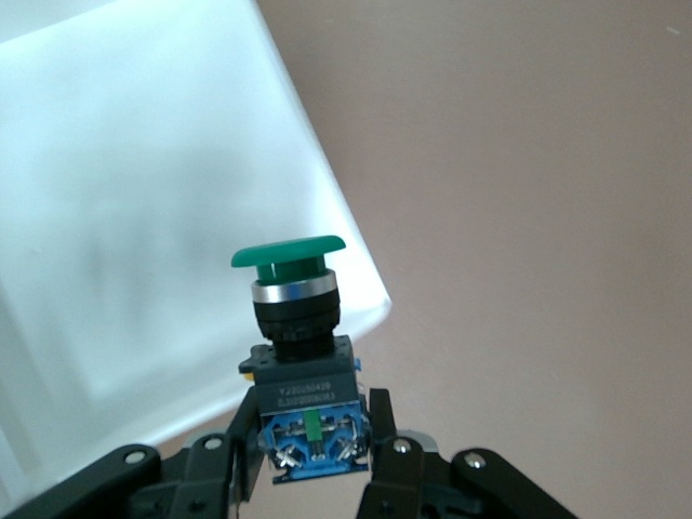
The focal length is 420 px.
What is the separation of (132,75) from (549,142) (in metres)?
0.33

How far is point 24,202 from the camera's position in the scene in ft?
0.86

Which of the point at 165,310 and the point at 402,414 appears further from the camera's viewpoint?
the point at 402,414

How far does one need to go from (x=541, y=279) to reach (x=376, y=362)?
15.7 cm

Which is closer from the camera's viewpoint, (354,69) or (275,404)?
(275,404)

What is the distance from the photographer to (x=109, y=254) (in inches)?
10.68

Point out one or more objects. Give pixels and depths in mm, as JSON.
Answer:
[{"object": "green cap", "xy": [288, 254], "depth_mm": 130}, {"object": "white drawer", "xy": [130, 205], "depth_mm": 273}]

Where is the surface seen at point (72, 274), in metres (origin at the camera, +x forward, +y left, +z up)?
(0.269, 0.179, -0.008)

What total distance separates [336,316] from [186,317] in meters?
0.17

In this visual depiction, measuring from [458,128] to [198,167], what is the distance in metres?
0.21

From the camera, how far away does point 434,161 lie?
0.35m

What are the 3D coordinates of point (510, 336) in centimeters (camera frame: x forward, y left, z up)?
(35.4, -13.8, -6.4)

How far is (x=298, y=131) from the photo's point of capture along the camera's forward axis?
286mm

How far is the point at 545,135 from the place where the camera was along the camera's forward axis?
1.174 ft

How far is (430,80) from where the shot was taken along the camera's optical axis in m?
0.35

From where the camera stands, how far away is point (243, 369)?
0.14 m

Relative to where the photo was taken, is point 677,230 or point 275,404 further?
point 677,230

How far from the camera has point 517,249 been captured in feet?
1.16
